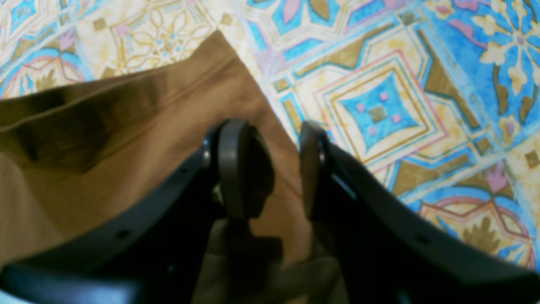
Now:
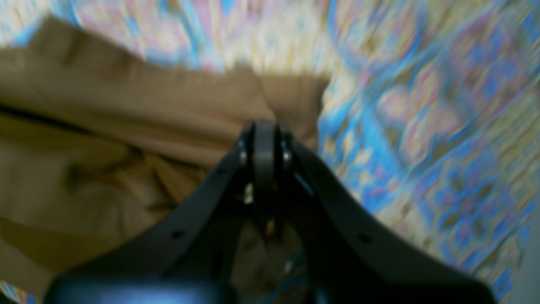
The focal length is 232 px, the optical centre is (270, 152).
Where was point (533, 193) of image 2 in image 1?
out of view
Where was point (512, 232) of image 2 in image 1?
out of view
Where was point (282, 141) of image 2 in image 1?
on the gripper
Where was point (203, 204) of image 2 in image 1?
on the gripper
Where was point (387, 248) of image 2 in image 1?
on the gripper
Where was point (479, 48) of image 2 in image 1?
out of view
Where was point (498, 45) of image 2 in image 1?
out of view
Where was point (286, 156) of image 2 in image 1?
on the gripper
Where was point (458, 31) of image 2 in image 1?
out of view
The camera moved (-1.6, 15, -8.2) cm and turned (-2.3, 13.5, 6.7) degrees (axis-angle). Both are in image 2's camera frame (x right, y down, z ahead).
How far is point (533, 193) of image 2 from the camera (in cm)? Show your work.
In image 1: out of view, so can't triangulate
Depth ≈ 21.7 cm
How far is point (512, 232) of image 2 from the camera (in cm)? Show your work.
In image 1: out of view, so can't triangulate
Depth ≈ 21.2 cm
